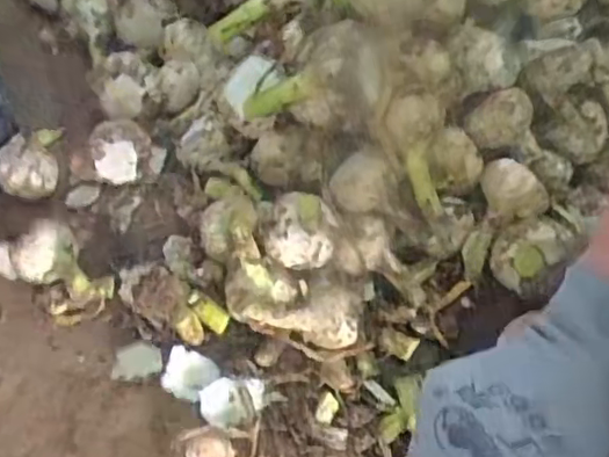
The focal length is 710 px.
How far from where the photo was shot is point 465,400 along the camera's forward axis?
0.268 metres

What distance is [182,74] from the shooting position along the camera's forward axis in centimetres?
56.2

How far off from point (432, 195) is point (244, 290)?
141 millimetres

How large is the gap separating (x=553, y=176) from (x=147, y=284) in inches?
11.77

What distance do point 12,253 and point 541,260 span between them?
0.357 m

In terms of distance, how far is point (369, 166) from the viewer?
1.534 ft

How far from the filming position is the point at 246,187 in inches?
21.61

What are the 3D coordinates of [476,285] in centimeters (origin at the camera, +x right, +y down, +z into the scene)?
(12.3, 4.1, 50.7)

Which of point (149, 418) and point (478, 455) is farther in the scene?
point (149, 418)

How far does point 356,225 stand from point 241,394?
137mm

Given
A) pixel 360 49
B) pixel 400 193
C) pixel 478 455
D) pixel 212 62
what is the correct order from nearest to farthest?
pixel 478 455
pixel 360 49
pixel 400 193
pixel 212 62

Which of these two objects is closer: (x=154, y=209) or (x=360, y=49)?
(x=360, y=49)

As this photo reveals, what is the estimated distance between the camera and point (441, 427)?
26.4 centimetres

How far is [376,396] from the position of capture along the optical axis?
0.466m

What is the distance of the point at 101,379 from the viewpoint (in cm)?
47.4

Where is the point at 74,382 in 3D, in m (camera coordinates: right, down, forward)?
(-0.155, 0.104, 0.473)

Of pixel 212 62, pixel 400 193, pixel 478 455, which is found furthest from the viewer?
pixel 212 62

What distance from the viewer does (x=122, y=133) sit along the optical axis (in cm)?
51.6

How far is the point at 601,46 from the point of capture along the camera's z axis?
0.508m

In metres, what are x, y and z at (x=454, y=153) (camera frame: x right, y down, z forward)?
(0.105, -0.053, 0.498)

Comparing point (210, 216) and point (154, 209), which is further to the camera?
point (154, 209)

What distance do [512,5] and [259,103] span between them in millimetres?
191
